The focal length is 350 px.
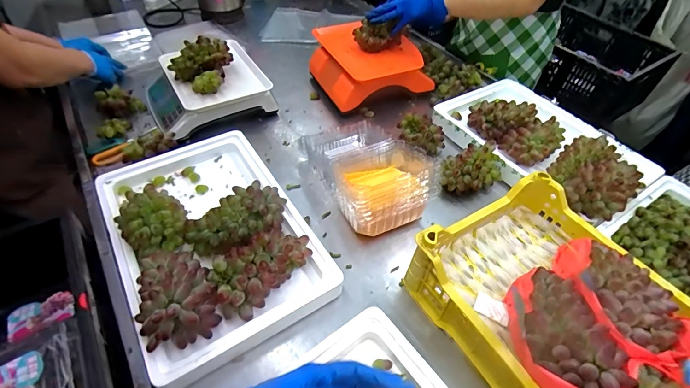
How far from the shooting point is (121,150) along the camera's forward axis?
0.784m

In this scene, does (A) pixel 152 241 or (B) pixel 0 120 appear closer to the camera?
(A) pixel 152 241

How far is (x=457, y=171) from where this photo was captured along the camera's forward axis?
0.730m

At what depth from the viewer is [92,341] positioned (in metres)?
0.470

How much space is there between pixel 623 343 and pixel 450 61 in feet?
2.699

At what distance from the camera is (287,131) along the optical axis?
87.0cm

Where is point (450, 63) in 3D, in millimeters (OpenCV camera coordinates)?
(308, -380, 1033)

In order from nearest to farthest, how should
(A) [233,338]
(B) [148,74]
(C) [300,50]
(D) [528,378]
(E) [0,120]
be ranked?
1. (D) [528,378]
2. (A) [233,338]
3. (E) [0,120]
4. (B) [148,74]
5. (C) [300,50]

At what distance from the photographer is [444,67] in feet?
3.384

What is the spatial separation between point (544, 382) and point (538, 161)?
1.670ft

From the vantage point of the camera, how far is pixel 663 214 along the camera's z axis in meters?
0.712

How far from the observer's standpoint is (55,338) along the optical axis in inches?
18.78

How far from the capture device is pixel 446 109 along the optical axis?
35.77 inches

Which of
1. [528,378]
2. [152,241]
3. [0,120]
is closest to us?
[528,378]

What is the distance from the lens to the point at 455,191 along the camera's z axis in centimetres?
75.6

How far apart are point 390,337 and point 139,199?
1.493ft

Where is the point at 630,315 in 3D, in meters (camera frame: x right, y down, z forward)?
(0.364, 0.155, 0.452)

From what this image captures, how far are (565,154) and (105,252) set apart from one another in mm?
915

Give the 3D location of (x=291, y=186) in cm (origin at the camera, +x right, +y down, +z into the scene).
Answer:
(-11.3, -1.6, 75.4)

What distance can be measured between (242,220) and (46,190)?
1.467 feet

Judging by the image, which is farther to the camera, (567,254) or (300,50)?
(300,50)

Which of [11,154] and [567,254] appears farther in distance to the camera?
[11,154]

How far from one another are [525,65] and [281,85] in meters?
0.710
